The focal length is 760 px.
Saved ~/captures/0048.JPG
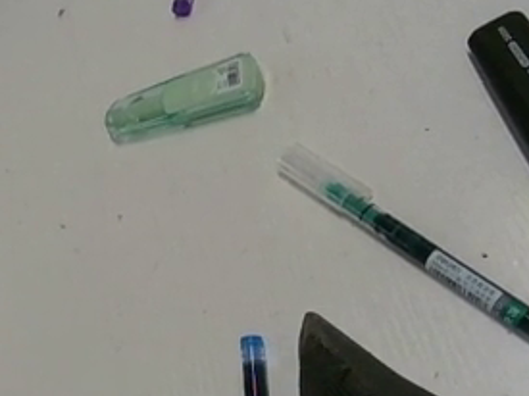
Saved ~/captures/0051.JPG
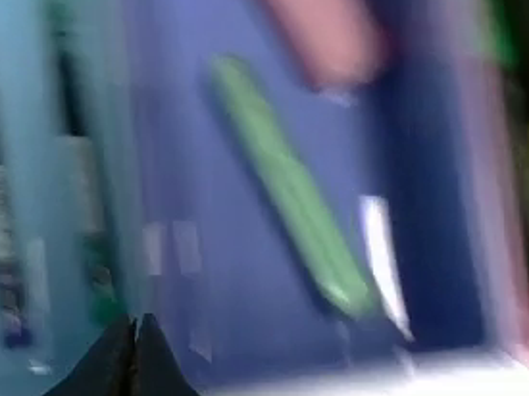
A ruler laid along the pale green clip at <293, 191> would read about nine centimetres.
